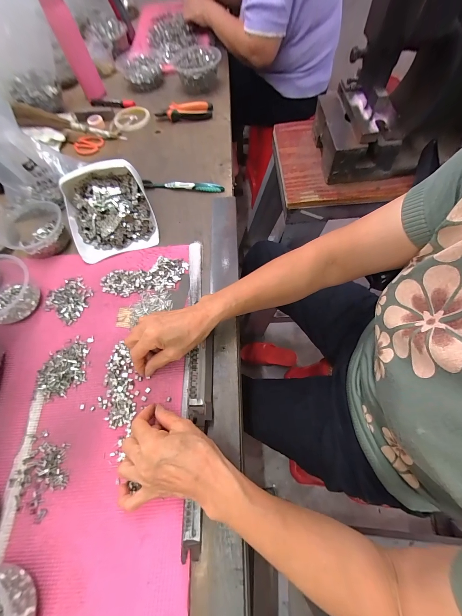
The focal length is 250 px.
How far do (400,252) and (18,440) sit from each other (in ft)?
1.840

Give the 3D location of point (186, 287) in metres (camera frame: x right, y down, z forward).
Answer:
(-0.077, -0.035, 0.438)

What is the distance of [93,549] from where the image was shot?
29.4cm

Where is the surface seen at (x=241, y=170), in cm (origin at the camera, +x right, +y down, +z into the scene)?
(6.8, -90.8, 167.7)

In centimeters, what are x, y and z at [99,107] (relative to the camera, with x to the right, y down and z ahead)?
(-38.4, -58.4, 73.9)

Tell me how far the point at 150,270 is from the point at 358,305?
1.415ft

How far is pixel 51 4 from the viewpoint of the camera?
597 millimetres

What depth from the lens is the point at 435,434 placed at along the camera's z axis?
0.736 ft

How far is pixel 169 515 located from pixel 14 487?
0.205 m

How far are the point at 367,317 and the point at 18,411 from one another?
62.6 cm

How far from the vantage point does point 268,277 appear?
1.187 feet

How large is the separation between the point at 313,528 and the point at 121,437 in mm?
248

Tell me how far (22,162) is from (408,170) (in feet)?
2.512

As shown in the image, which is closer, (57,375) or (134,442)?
(134,442)

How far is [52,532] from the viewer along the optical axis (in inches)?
11.89

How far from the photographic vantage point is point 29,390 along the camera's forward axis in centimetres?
38.1

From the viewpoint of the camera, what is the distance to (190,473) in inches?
10.27

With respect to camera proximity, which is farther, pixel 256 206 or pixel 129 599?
pixel 256 206

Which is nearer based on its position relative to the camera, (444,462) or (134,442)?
(444,462)

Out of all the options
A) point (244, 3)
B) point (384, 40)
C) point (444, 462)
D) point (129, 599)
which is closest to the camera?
point (444, 462)

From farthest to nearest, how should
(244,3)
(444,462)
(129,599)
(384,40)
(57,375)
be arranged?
(244,3)
(384,40)
(57,375)
(129,599)
(444,462)

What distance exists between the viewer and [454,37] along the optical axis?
38.7cm

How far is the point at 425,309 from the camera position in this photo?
0.267 meters
